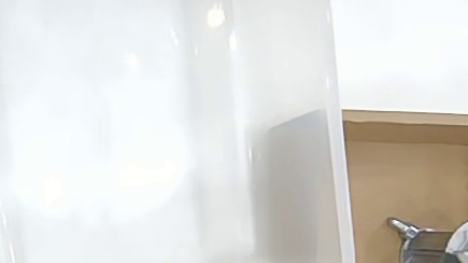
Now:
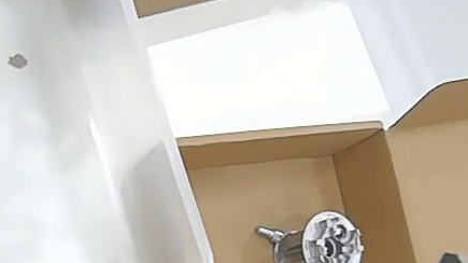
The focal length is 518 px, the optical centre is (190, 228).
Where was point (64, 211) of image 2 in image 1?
[186, 166]
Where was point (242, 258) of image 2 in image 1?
[366, 249]
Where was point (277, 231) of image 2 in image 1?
[411, 226]
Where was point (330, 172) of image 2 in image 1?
out of view
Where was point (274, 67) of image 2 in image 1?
[446, 32]
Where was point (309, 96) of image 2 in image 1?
out of view
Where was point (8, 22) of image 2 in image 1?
out of view
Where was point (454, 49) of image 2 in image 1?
out of view
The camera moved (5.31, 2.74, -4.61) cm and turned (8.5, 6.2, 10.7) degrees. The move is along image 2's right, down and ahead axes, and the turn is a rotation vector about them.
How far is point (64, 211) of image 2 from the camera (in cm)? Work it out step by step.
Same point in image 1: (186, 166)
Lens distortion: small
Corrected for the turn = (186, 166) rotated by (-8.5, -6.2, -10.7) degrees = (126, 250)
Shift in x = 126 - 64 = 62 px
Pixels from centre = 126 - 190 = -64 px
Depth = (focal length × move right - pixels from centre × move ahead) / shift = (518 × 5.31 - (-64) × (-4.61)) / 62 = (2750.58 - 295.04) / 62 = 2455.54 / 62 = 39.6 cm
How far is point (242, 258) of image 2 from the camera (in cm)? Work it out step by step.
Same point in image 1: (366, 249)
Lens distortion: small
Corrected for the turn = (366, 249) rotated by (-8.5, -6.2, -10.7) degrees = (315, 297)
Shift in x = 315 - 242 = 73 px
Pixels from centre = 315 - 190 = 125 px
Depth = (focal length × move right - pixels from centre × move ahead) / shift = (518 × 5.31 - 125 × (-4.61)) / 73 = (2750.58 - (-576.25)) / 73 = 3326.83 / 73 = 45.6 cm
